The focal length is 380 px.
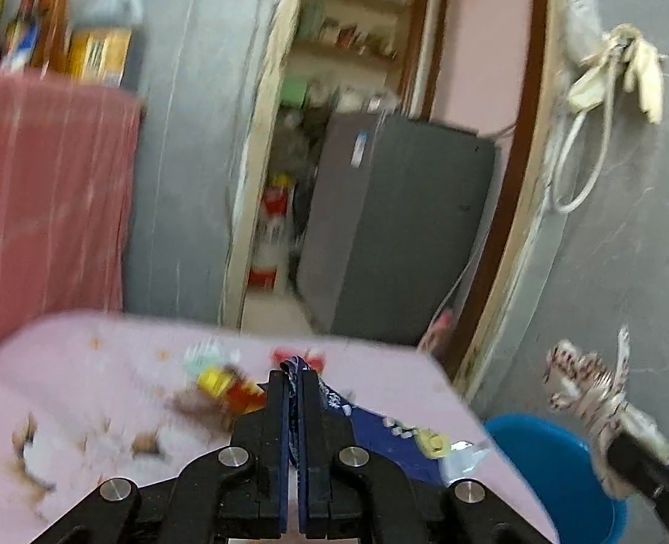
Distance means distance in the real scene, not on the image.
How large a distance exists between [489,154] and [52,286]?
1.327 m

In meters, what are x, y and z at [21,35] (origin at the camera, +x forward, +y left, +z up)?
(0.385, 0.525, 0.430)

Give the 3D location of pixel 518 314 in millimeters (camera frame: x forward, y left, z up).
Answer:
(993, -537, -117)

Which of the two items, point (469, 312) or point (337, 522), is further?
point (469, 312)

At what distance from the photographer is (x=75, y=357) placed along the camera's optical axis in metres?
0.254

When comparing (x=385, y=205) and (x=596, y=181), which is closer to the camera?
(x=596, y=181)

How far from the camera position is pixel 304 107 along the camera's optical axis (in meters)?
1.656

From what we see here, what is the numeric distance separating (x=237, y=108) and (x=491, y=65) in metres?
1.198

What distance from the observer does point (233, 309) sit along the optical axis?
0.800m

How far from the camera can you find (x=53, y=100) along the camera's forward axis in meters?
0.246

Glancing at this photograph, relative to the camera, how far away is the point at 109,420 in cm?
21.5

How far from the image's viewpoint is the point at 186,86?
0.603 meters

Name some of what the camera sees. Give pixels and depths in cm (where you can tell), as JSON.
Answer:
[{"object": "blue bucket", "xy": [561, 485], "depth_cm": 44.7}, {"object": "white ribbon", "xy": [585, 380]}, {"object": "blue wrapper", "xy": [380, 424]}]

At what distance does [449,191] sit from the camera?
48.56 inches

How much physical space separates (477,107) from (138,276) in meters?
1.425

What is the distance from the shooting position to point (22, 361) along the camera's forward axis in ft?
0.739

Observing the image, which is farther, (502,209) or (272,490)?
(502,209)

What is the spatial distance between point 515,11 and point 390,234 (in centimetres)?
107.8
